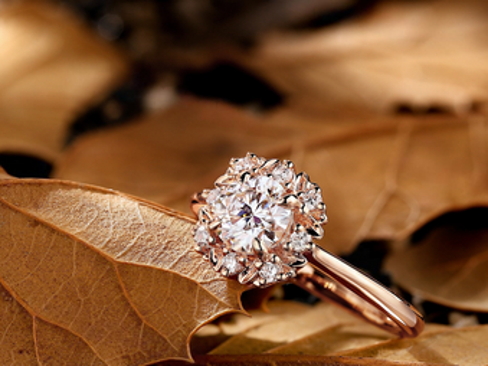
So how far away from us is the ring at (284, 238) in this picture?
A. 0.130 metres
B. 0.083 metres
B. 0.083 metres
